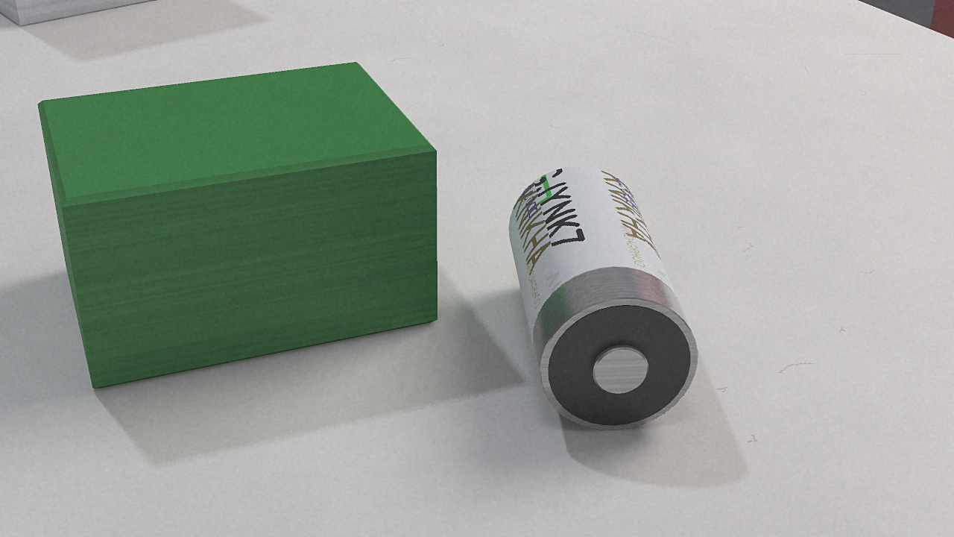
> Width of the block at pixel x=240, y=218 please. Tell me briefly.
6 centimeters wide.
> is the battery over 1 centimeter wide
yes
